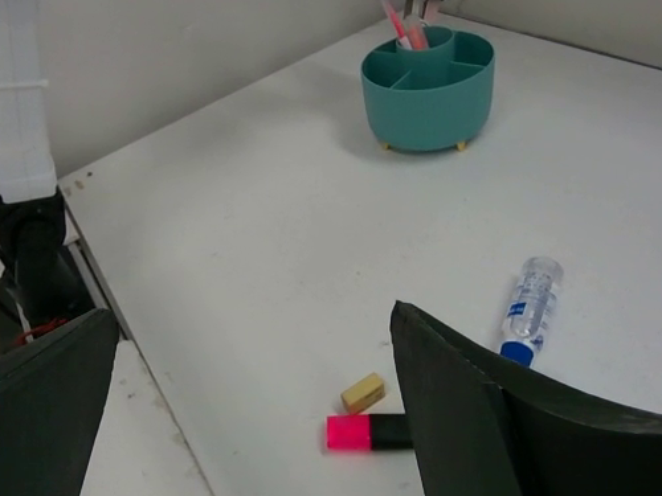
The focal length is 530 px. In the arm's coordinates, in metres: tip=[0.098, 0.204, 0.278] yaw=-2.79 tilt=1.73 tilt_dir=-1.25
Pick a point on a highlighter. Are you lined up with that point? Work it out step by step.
Highlighter: pixel (368, 430)
Spot straight below the gripper: below the picture
Offset right in the picture ~ 0.018 m
Offset up in the picture ~ 0.101 m
Picture right, in the arm's axes = (cos(yaw), sin(yaw)) = (cos(-2.79), sin(-2.79)) = (-0.939, -0.344)
Picture up, in the arm's axes = (-sin(yaw), cos(yaw)) = (0.344, -0.939)
Move = offset right * picture right + offset up * picture up = 0.018 * (-0.939, -0.344) + 0.101 * (0.344, -0.939) = (0.018, -0.101) m
Target = tip + move = (0.098, 0.204) + (0.018, -0.101) = (0.116, 0.103) m
Length of the move = sqrt(0.018**2 + (-0.101)**2) = 0.103 m
Lined up (within 0.02 m)? 0.103 >= 0.02, so no
